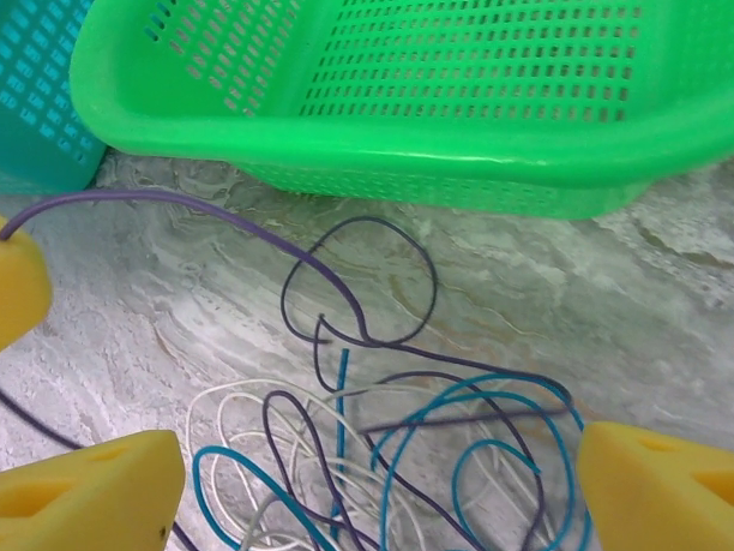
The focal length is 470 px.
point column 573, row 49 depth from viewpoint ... 21.8 cm.
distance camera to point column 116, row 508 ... 7.4 cm.
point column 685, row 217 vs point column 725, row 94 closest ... Point column 725, row 94.
